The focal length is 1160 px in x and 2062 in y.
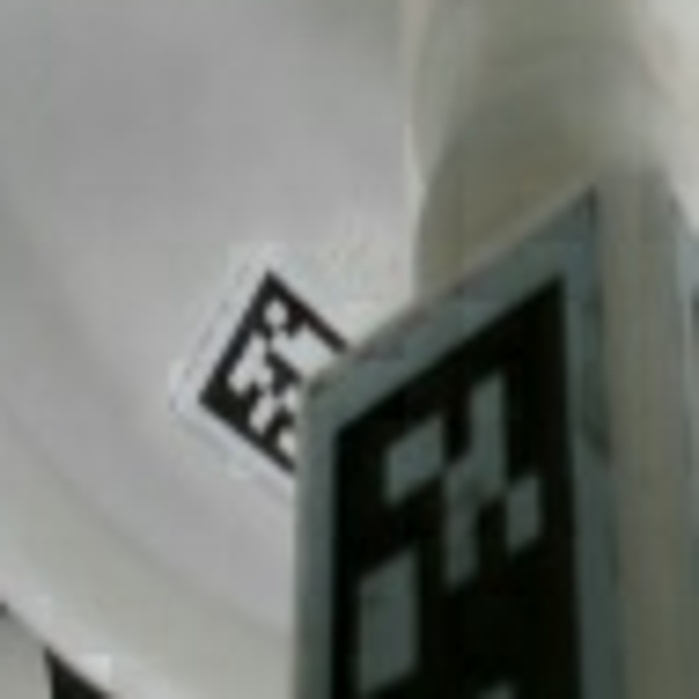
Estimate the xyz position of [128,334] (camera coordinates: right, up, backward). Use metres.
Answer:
(-0.032, 0.001, -0.178)

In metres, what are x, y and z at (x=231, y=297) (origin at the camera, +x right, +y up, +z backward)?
(-0.017, 0.004, -0.175)

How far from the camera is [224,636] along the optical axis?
19.6 centimetres

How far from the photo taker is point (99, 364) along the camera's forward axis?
0.179m

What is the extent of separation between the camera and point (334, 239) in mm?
170

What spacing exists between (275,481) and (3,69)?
0.181 feet

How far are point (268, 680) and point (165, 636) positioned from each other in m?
0.018

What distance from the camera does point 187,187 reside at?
0.167 m

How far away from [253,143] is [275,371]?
0.99 inches

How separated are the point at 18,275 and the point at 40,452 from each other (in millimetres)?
17

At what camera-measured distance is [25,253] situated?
171mm

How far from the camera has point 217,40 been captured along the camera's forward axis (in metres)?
0.157

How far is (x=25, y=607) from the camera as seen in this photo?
18.0 cm

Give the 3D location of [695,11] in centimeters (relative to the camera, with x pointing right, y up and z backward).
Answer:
(3.2, 1.8, -10.7)

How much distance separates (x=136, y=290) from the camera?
0.576ft

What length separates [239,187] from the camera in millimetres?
167
